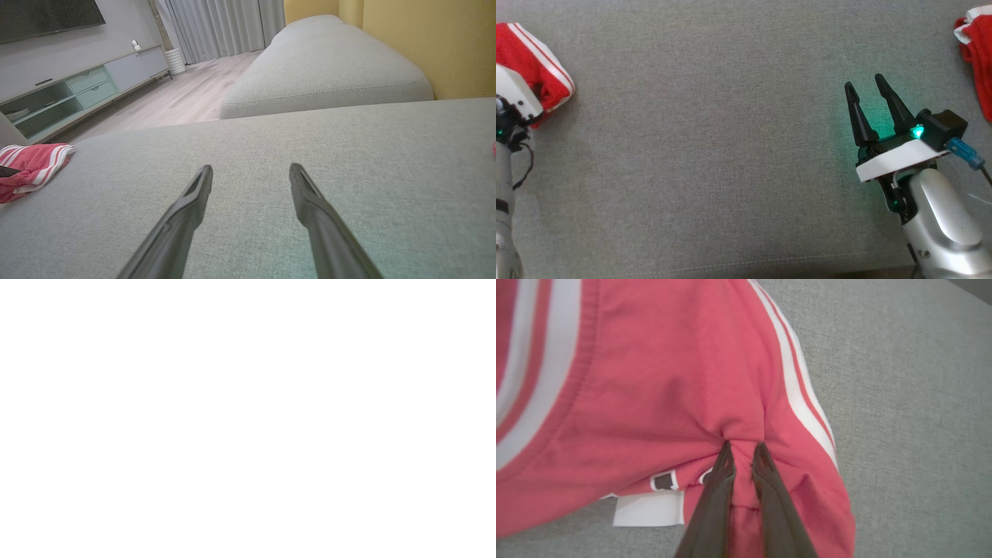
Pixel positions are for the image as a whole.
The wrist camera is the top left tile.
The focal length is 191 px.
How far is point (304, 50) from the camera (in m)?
0.723
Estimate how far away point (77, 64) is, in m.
2.014
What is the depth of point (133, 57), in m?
2.258
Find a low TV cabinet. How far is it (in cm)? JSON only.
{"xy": [77, 89], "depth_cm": 172.8}
